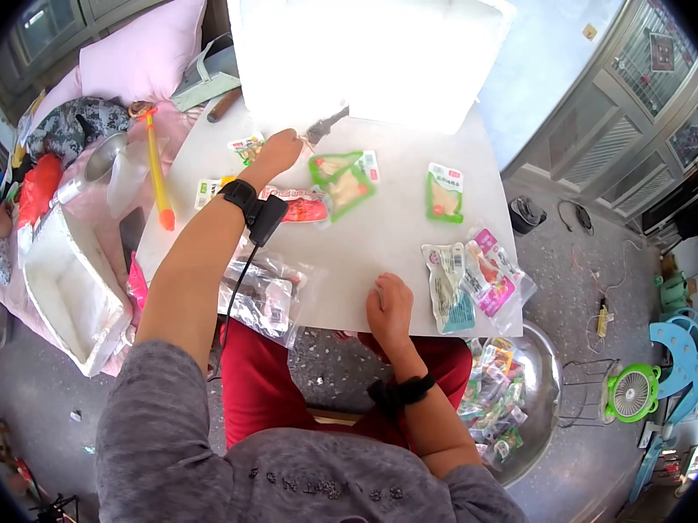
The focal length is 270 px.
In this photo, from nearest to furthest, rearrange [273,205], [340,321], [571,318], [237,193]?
1. [237,193]
2. [273,205]
3. [340,321]
4. [571,318]

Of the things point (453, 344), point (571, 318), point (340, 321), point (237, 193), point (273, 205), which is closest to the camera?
point (237, 193)

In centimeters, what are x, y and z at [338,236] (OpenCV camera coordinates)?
(-1.8, -4.4, 47.5)

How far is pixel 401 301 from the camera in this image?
389 millimetres

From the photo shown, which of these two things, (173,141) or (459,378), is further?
(173,141)

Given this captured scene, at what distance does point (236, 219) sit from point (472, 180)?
0.502 meters

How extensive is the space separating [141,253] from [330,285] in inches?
15.30

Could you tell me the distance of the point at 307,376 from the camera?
809mm

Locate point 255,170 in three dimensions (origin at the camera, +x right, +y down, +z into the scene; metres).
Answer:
(-0.134, -0.132, 0.352)

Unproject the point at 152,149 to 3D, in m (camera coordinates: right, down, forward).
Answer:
(-0.513, -0.295, 0.511)

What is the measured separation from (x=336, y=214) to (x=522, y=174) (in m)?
1.209

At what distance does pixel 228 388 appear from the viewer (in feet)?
1.297

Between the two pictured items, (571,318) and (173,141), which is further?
(571,318)

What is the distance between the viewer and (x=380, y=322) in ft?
1.232

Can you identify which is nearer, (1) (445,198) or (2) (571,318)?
(1) (445,198)

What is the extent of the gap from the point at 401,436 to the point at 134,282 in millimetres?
563

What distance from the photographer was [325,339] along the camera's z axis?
855 mm

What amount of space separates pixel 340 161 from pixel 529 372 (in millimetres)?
1063

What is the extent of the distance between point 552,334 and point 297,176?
1.304 meters

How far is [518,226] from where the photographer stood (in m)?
0.899

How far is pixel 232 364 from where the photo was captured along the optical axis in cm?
40.6

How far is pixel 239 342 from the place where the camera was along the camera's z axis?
0.417 metres

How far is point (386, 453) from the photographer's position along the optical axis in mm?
243
